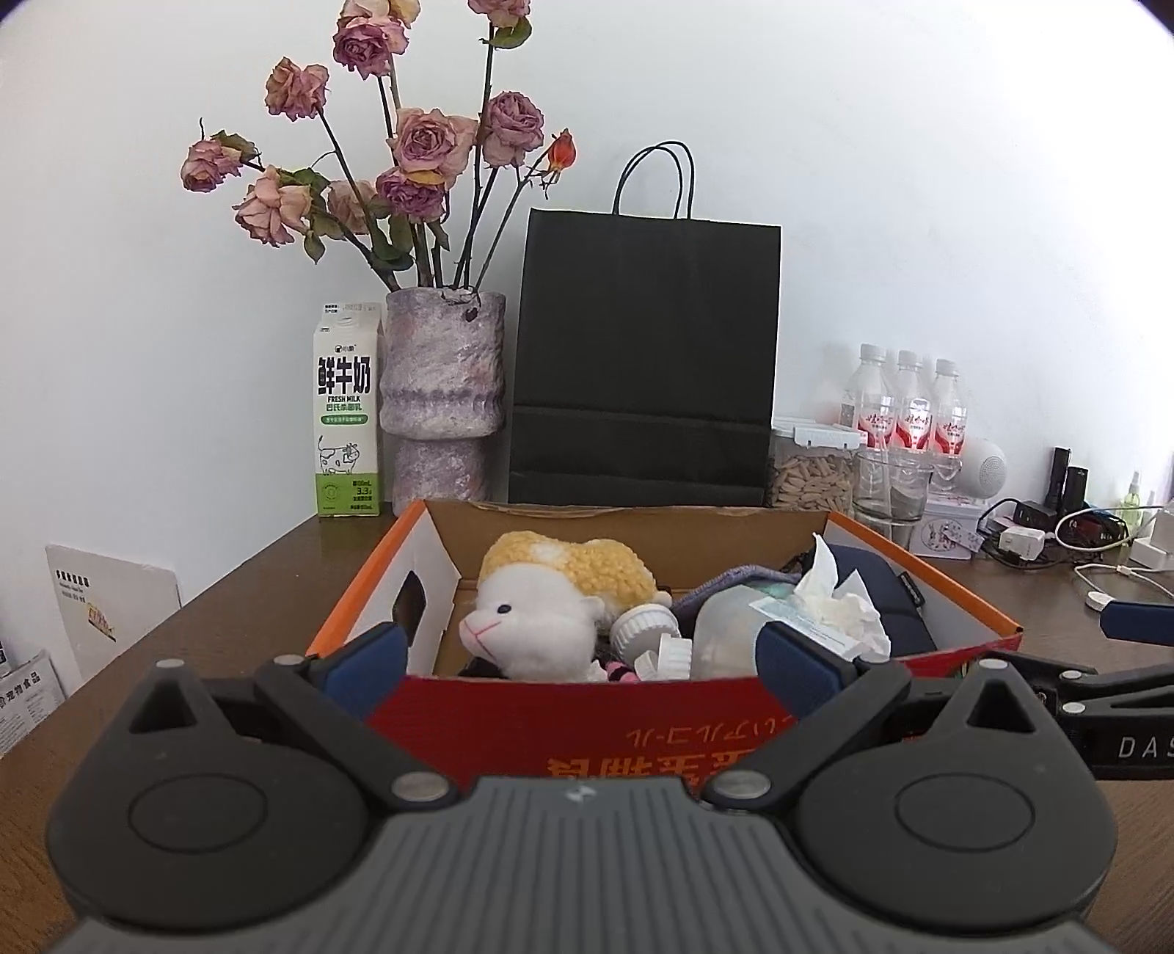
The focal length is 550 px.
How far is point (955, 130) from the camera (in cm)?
51.6
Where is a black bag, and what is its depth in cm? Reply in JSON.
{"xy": [646, 323], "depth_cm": 50.0}
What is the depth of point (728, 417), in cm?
51.1
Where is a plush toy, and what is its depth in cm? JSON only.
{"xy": [548, 594], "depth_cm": 25.3}
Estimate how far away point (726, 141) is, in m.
0.543
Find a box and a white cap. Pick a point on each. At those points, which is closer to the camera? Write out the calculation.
Box: pixel (348, 329), depth ≈ 51.8 cm
White cap: pixel (637, 630), depth ≈ 29.1 cm
Depths: 29.1 < 51.8
Answer: white cap
